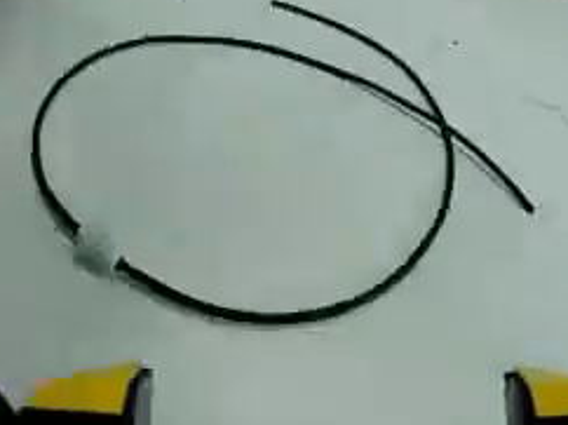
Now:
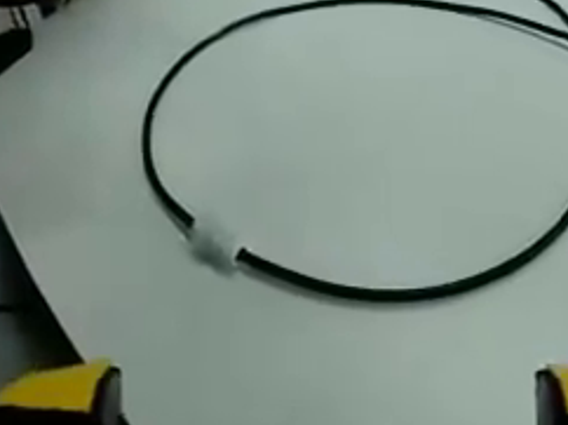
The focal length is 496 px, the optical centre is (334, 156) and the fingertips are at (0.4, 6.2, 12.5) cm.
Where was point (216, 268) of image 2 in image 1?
[96, 274]
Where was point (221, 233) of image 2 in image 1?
[106, 242]
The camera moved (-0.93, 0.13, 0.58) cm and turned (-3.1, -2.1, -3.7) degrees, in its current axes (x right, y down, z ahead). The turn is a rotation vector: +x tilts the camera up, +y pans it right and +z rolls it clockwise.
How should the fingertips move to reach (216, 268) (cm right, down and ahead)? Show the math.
In image 1: (96, 274)
Lens distortion: too large to triangulate
Estimated depth ≈ 26.4 cm
Right of the camera ≈ -6.5 cm
Down from the camera ≈ 6.2 cm
From the fingertips = (right, down, depth) - fingertips = (-6.5, 6.2, 26.4) - (0.4, 6.2, 12.5) = (-6.9, 0.0, 13.9) cm
Would closing now pinch that exact spot? no
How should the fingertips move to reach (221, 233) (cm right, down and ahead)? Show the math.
In image 1: (106, 242)
Lens distortion: too large to triangulate
Estimated depth ≈ 25.9 cm
Right of the camera ≈ -6.1 cm
Down from the camera ≈ 4.1 cm
From the fingertips = (right, down, depth) - fingertips = (-6.1, 4.1, 25.9) - (0.4, 6.2, 12.5) = (-6.5, -2.1, 13.4) cm
Would closing now pinch that exact spot? no
